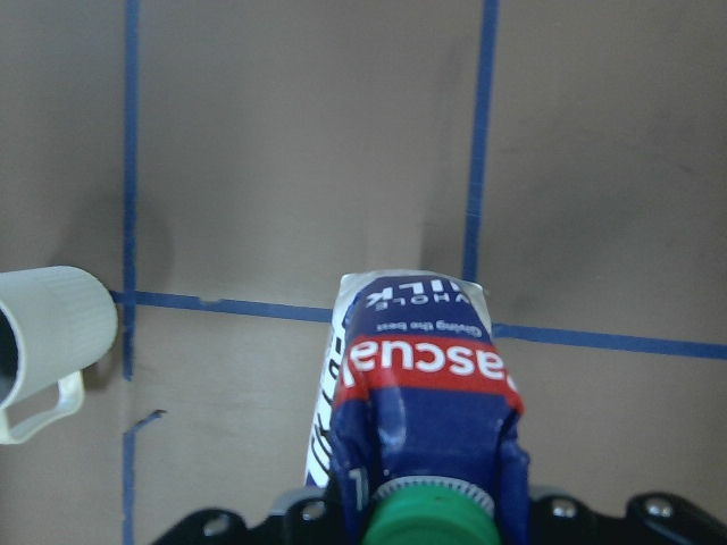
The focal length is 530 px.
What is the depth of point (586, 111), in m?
0.332
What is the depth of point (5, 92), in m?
0.379
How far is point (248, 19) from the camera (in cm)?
35.1
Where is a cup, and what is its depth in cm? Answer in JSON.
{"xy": [44, 330], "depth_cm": 31.1}
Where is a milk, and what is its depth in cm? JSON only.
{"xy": [422, 386], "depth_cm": 13.0}
